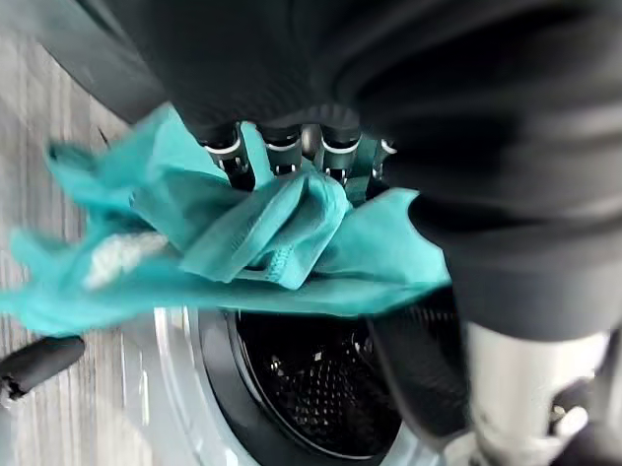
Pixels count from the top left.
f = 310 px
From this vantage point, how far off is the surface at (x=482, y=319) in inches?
2.9

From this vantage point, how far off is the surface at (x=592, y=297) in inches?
2.3

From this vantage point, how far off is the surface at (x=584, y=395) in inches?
2.5

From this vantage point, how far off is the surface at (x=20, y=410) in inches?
18.0

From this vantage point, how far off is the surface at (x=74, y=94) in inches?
19.2

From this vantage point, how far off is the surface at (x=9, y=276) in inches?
17.7

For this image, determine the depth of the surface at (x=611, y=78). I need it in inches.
1.7

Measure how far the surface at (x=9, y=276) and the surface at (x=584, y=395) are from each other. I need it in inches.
24.9

